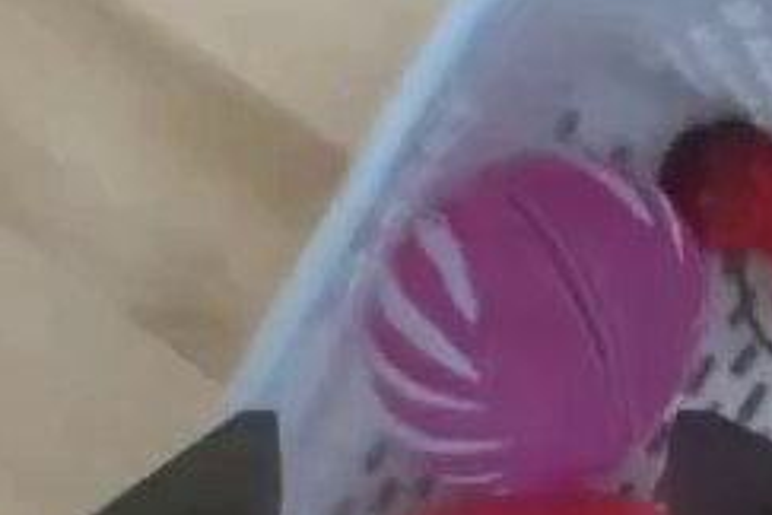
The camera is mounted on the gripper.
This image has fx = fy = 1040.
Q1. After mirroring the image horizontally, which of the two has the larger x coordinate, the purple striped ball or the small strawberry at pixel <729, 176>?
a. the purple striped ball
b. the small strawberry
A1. a

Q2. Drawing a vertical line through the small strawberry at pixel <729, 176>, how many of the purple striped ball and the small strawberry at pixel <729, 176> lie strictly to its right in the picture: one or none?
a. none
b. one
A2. a

